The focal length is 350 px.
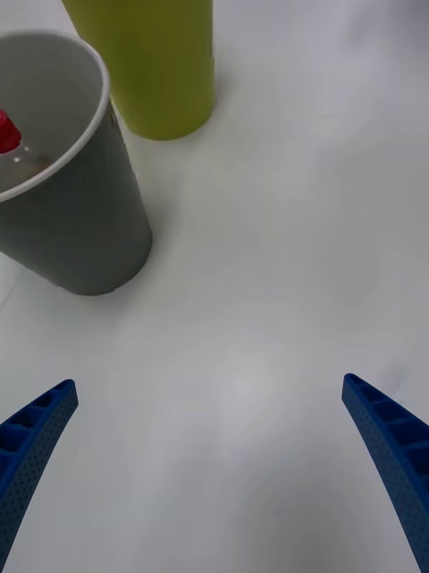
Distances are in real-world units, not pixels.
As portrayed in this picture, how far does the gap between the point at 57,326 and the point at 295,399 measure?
1.017ft

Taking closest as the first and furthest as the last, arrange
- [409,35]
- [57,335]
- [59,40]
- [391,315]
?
[59,40] → [391,315] → [57,335] → [409,35]

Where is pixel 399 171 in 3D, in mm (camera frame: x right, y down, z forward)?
(259, -162, 484)

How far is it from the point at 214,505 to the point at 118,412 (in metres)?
0.145

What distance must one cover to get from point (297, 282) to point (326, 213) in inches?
4.30

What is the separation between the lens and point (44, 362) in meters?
0.438

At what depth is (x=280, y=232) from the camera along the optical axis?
1.541ft

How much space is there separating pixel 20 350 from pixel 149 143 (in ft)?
1.185

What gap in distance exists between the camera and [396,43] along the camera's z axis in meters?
0.572

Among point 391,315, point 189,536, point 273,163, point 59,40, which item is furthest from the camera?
point 273,163

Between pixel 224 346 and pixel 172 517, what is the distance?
187 millimetres

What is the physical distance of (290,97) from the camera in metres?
0.559

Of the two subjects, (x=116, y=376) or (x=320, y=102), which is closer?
(x=116, y=376)

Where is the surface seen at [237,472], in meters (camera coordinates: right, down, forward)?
(0.025, 0.194, 0.370)

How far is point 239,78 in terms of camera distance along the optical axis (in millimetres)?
591

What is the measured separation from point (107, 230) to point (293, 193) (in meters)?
0.266

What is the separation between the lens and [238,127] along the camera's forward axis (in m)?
0.549

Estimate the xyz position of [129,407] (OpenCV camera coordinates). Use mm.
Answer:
(-97, 138, 406)

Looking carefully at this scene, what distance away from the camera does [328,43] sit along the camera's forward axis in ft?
1.946

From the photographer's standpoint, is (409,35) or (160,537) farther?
(409,35)

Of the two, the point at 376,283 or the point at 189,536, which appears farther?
the point at 376,283

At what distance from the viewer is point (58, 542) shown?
14.35 inches

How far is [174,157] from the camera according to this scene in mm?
543
